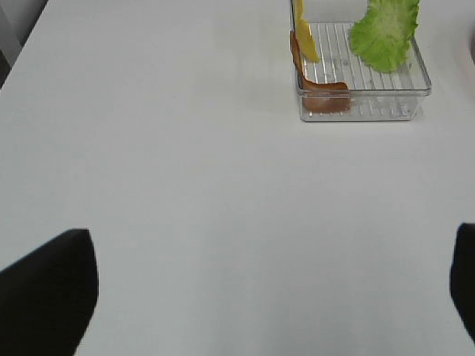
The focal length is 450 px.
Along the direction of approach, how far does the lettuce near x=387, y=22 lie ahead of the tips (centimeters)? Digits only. 42.0
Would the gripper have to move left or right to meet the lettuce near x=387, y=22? right
